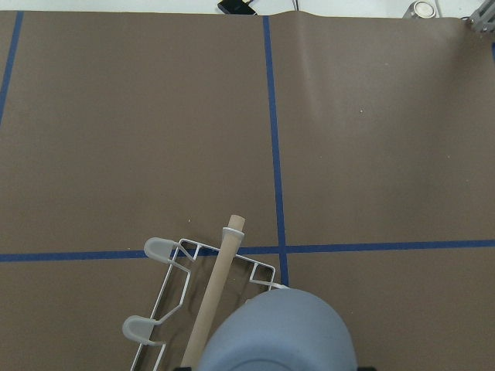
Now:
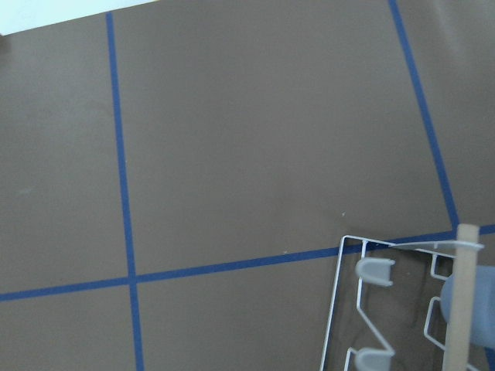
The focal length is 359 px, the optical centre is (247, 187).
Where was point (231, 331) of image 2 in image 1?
[58, 316]
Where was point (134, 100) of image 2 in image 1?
[21, 90]
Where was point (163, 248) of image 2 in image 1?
[12, 229]
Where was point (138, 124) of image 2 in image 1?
[19, 112]
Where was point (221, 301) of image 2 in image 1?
[56, 286]
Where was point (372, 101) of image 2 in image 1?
[233, 130]
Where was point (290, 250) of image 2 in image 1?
[133, 246]
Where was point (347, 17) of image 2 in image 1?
[227, 59]
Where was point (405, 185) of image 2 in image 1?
[246, 203]
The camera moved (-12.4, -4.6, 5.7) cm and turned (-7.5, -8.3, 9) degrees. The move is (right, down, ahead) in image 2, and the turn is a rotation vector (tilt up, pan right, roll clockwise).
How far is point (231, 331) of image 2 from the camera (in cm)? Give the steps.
Match in image 1: (58, 316)
Lens distortion: small
With the camera's turn undone = (58, 316) rotated by (7.5, 8.3, -9) degrees = (142, 281)
Parallax in x = 142 - 231 = -89 px
Pixels from centre = 142 - 247 = -105 px
Depth = (focal length · move right - pixels from centre · move ahead) / parallax = (359 · (-12.4) - (-105) · 5.7) / (-89) = (-4451.6 - (-598.5)) / (-89) = -3853.1 / (-89) = 43.3 cm
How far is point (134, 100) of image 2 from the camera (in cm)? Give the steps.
Match in image 1: (21, 90)
Lens distortion: small
With the camera's turn undone = (21, 90) rotated by (7.5, 8.3, -9) degrees = (66, 79)
Parallax in x = 66 - 134 = -68 px
Pixels from centre = 66 - 247 = -181 px
Depth = (focal length · move right - pixels from centre · move ahead) / parallax = (359 · (-12.4) - (-181) · 5.7) / (-68) = (-4451.6 - (-1031.7)) / (-68) = -3419.9 / (-68) = 50.3 cm
